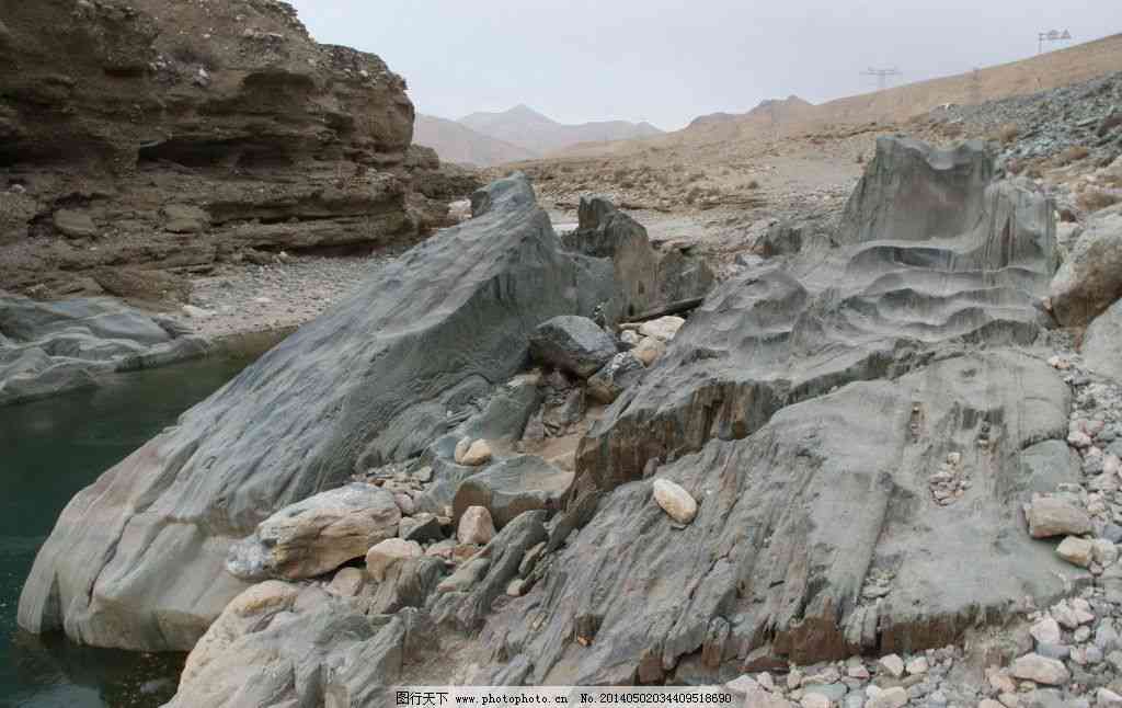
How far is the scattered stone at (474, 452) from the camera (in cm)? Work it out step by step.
Edge pixels: (456, 452), (493, 452)
Real span: about 27.3 cm
Apparent span = 493 - 456 = 37 px
Focal length: about 880 px
Distance from the camera = focal length * real span / apparent span = 880 * 27.3 / 37 = 649.3 cm
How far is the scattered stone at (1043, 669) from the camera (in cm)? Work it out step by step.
Edge pixels: (1011, 663), (1069, 677)
Real span: about 20.2 cm
Apparent span = sqrt((1069 - 1011)^2 + (677 - 663)^2) = 60 px
Distance from the camera = focal length * real span / apparent span = 880 * 20.2 / 60 = 296.3 cm
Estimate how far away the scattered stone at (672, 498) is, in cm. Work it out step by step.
Edge pixels: (654, 479), (694, 518)
Real span: about 27.6 cm
Apparent span = sqrt((694 - 654)^2 + (518 - 479)^2) = 56 px
Distance from the camera = focal length * real span / apparent span = 880 * 27.6 / 56 = 433.7 cm
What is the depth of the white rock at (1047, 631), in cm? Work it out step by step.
Edge pixels: (1029, 630), (1060, 630)
Real span: about 11.0 cm
Apparent span = 1060 - 1029 = 31 px
Distance from the camera = focal length * real span / apparent span = 880 * 11.0 / 31 = 312.3 cm
